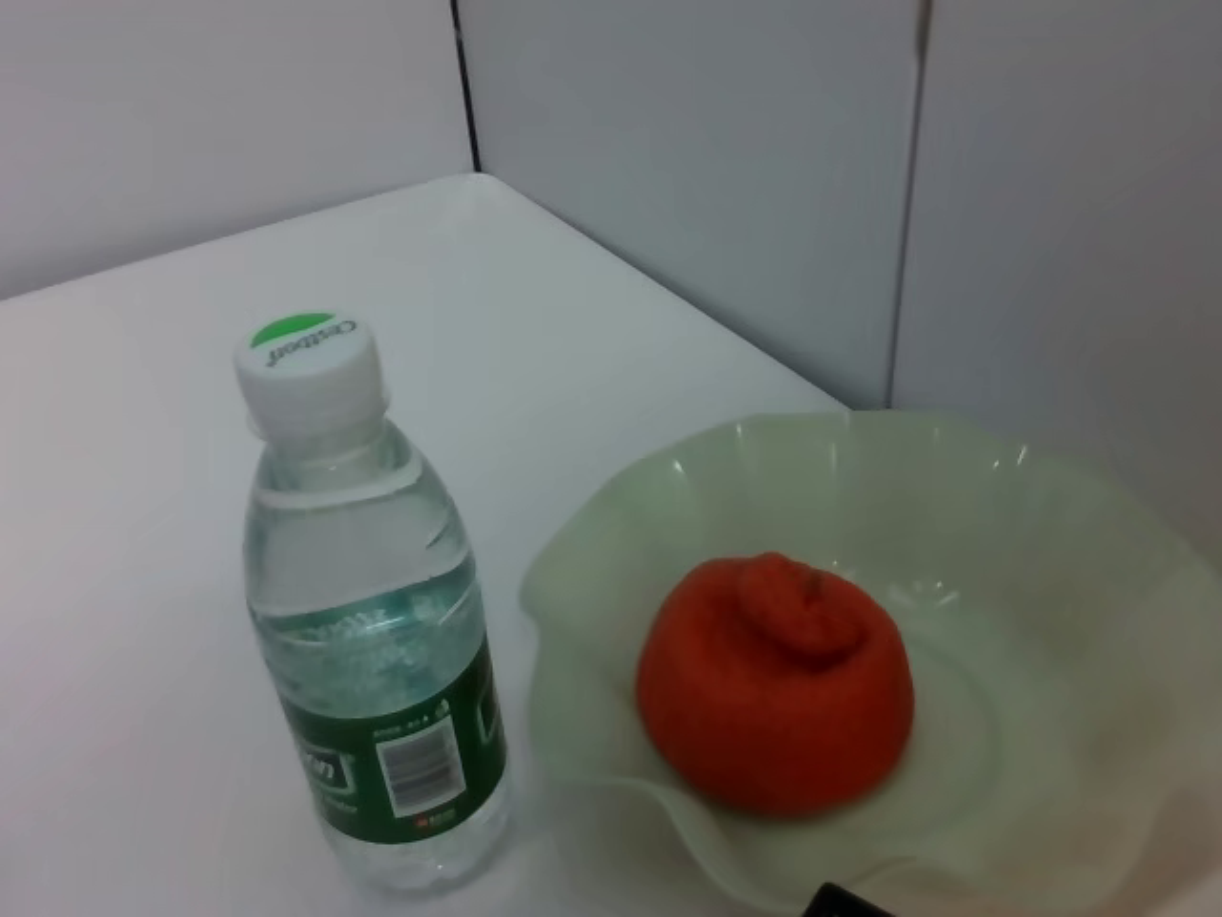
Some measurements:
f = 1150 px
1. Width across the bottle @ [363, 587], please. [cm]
around 5.8cm
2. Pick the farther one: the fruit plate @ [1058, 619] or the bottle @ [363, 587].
the fruit plate
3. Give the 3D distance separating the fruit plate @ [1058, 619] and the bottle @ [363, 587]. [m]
around 0.246m
